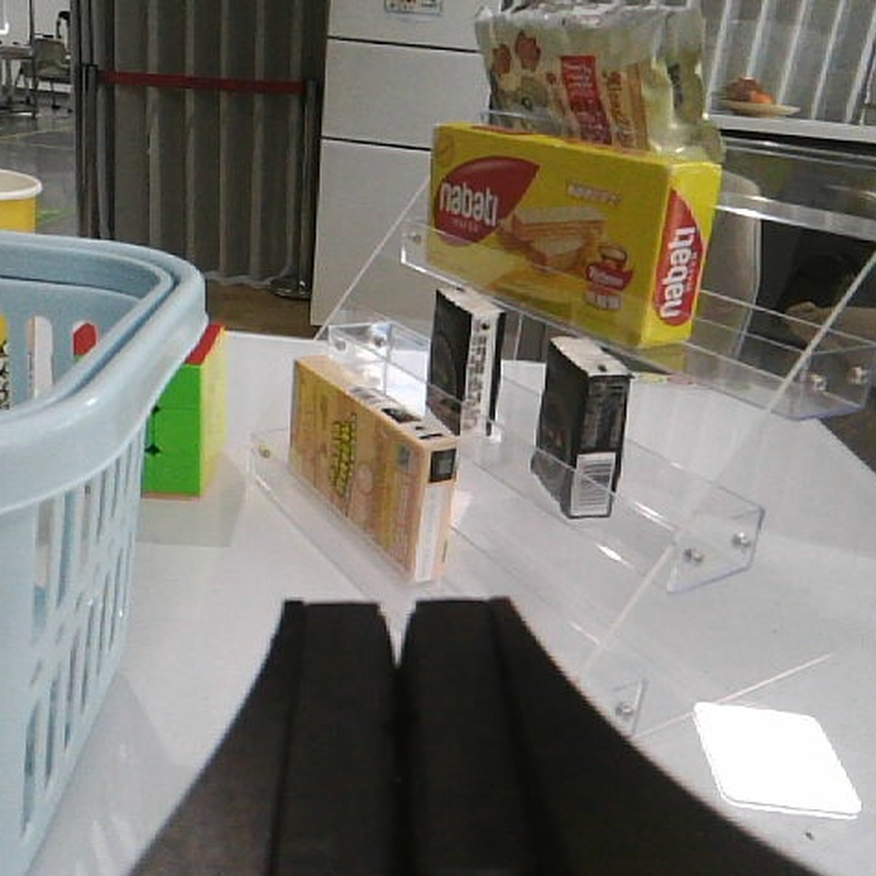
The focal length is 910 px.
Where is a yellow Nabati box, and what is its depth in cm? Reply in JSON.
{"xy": [581, 231], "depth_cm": 48.0}
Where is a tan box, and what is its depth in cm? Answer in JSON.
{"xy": [379, 461], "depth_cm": 50.8}
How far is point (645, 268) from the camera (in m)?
0.449
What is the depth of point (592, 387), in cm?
40.7
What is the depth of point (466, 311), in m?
0.497
